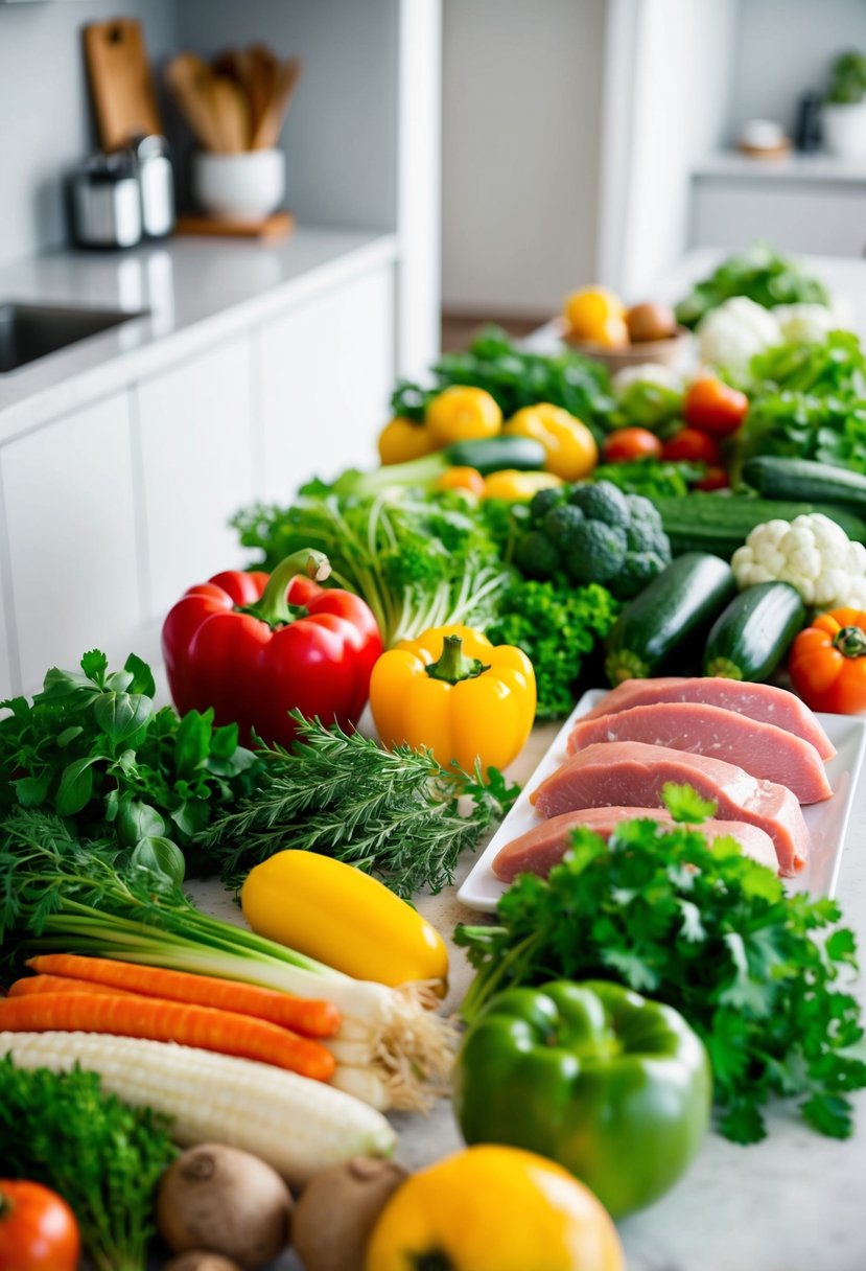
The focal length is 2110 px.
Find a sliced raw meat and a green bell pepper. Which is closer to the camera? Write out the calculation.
Sliced raw meat: at (605, 823), depth: about 89.2 cm
Green bell pepper: at (588, 1087), depth: about 72.7 cm
Comparison: 72.7 < 89.2
Closer to the camera: green bell pepper
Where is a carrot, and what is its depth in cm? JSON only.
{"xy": [197, 992], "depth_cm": 82.3}
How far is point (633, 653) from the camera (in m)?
1.133
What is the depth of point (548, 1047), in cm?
74.6
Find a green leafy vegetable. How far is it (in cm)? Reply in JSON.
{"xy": [695, 961], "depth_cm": 80.9}
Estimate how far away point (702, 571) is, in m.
1.187
